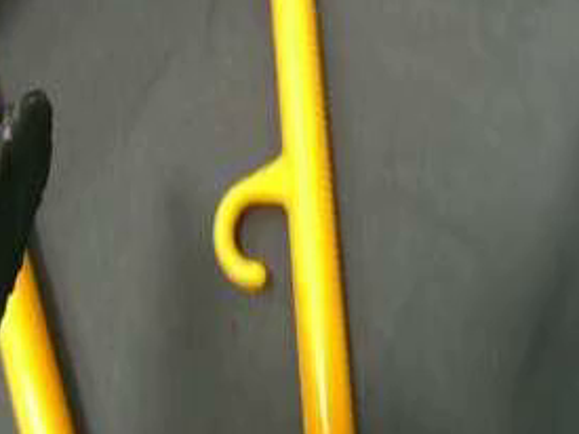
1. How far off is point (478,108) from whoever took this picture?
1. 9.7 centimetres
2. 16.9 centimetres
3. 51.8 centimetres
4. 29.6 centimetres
2. 16.9 centimetres
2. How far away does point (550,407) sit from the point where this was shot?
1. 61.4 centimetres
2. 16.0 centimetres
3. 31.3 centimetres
2. 16.0 centimetres
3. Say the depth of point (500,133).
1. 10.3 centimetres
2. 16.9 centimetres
2. 16.9 centimetres
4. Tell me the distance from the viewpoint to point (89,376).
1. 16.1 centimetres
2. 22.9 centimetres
1. 16.1 centimetres
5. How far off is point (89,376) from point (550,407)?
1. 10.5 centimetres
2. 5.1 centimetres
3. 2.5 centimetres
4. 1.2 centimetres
1. 10.5 centimetres
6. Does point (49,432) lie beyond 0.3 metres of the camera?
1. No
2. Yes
1. No
